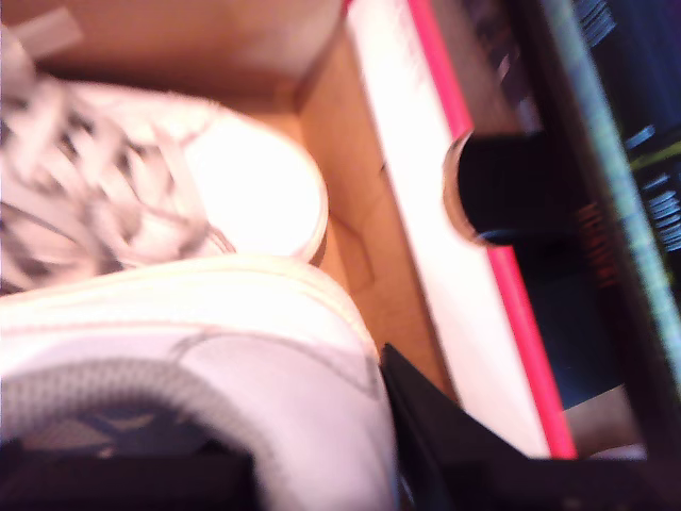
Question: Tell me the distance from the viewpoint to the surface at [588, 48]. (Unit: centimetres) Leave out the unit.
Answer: 18.3

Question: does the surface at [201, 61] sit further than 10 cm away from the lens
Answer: Yes.

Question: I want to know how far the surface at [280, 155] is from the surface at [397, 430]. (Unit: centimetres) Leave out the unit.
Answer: 14.5

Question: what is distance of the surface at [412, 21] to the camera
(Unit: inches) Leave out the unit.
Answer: 7.2

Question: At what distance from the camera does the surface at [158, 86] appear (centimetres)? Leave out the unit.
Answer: 23.4

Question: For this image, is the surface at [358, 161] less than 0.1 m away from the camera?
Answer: No.

